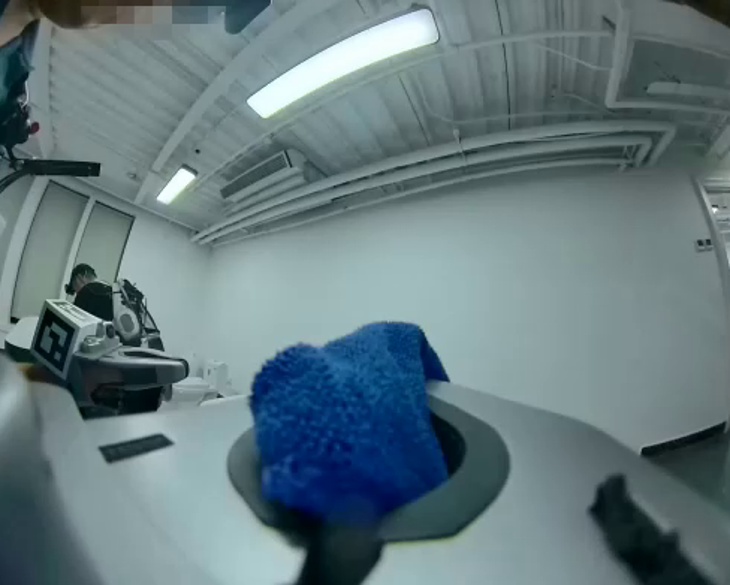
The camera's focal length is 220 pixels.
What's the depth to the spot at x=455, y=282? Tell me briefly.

Looks like 1.7 meters.

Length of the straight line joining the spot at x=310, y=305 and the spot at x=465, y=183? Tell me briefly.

approx 2.0 meters

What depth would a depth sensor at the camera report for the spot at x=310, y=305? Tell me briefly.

About 2.4 meters from the camera.

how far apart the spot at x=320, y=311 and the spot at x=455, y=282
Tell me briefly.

approx 1.4 meters

